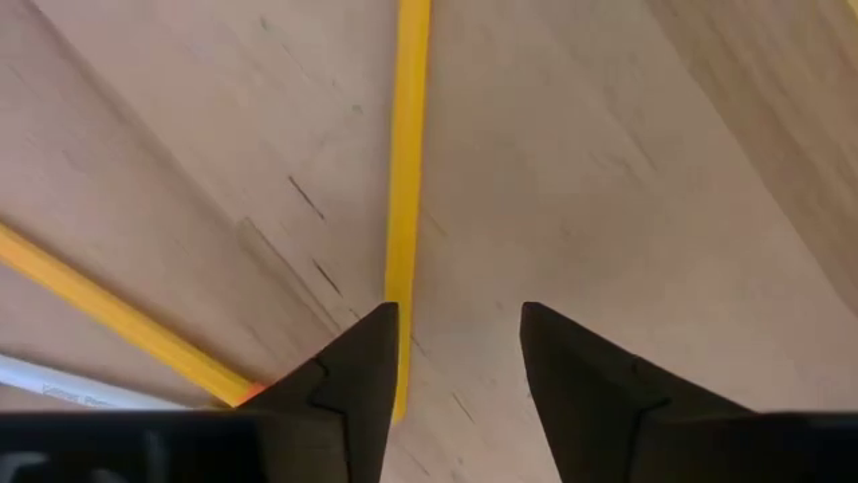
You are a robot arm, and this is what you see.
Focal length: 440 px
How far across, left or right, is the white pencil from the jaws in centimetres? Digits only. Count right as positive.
-12.7

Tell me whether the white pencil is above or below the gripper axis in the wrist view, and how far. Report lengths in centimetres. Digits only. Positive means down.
+2.9

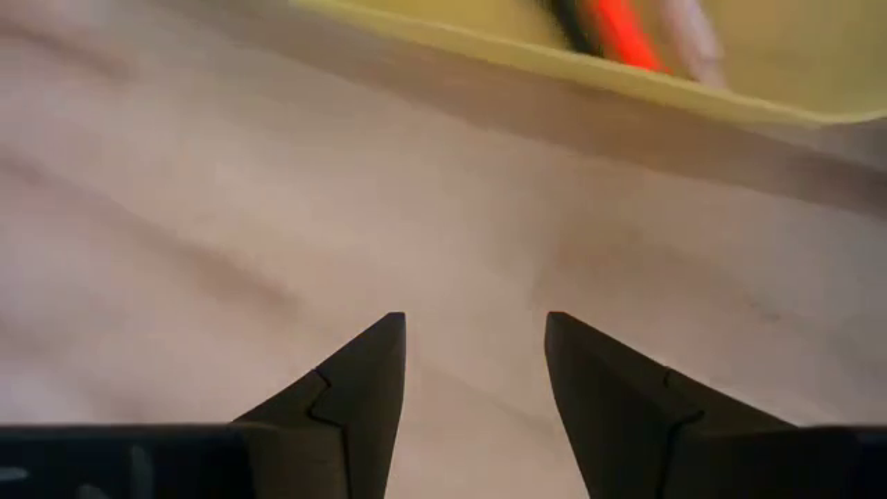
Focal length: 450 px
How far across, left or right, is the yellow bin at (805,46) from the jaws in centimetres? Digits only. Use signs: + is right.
+11.6

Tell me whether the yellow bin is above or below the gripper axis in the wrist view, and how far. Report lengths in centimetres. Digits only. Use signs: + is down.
-6.8

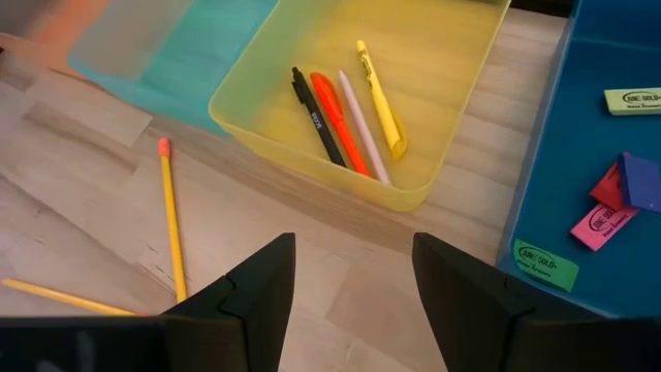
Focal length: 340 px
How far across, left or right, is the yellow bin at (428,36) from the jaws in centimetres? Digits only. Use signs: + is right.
+8.9

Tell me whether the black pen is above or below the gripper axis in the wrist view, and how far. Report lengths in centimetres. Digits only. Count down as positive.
-3.4

